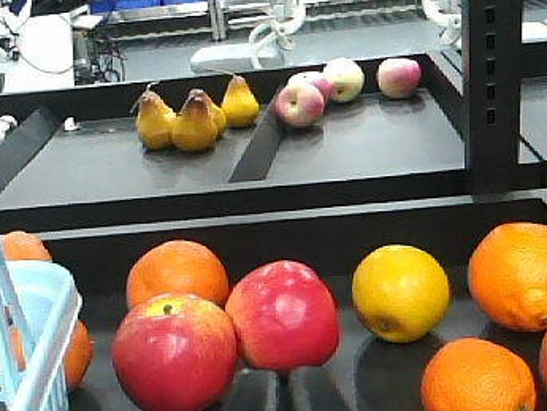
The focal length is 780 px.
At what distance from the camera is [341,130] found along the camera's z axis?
1.34 meters

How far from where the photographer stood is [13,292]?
0.43 meters

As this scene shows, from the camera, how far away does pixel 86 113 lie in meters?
1.60

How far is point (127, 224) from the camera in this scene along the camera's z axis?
0.93 metres

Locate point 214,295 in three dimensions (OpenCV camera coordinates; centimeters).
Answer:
(-5.2, 8.2, 70.8)

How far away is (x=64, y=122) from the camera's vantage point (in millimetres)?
1596

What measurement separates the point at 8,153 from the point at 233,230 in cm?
66.8

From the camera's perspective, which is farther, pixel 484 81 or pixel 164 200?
pixel 164 200

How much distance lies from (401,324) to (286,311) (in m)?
0.11

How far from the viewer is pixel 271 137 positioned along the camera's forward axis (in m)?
1.29

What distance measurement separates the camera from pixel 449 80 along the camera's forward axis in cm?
130.9

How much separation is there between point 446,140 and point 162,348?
76.0cm

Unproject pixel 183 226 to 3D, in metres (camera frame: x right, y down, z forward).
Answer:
(-0.094, 0.022, 0.824)

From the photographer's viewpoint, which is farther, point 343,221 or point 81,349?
point 343,221

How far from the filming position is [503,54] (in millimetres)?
776

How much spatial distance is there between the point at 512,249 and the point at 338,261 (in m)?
0.21

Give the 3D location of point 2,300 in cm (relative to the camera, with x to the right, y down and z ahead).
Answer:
(-14.0, 5.0, 41.1)

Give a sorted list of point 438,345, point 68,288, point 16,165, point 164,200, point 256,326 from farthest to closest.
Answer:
point 16,165, point 164,200, point 438,345, point 256,326, point 68,288

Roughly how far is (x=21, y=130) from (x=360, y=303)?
0.94 m

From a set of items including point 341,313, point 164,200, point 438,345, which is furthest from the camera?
point 164,200

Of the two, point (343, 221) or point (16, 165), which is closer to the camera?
point (343, 221)

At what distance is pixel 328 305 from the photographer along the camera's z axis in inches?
24.63

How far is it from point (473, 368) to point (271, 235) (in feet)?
1.09
